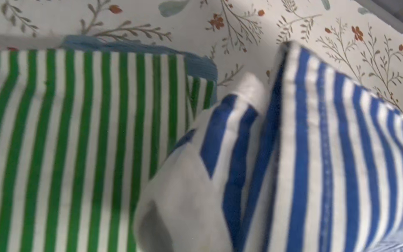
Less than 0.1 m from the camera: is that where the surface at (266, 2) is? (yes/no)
no

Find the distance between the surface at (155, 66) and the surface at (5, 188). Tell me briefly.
0.091 m or so.

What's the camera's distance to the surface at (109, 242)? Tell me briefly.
Estimated at 0.146 m.

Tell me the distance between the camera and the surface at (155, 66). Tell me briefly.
I'd say 0.169 m.

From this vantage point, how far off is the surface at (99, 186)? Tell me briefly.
It's about 0.148 m away.

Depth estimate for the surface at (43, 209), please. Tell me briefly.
I'd say 0.137 m.

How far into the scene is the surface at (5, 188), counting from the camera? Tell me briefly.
That's 0.134 m.

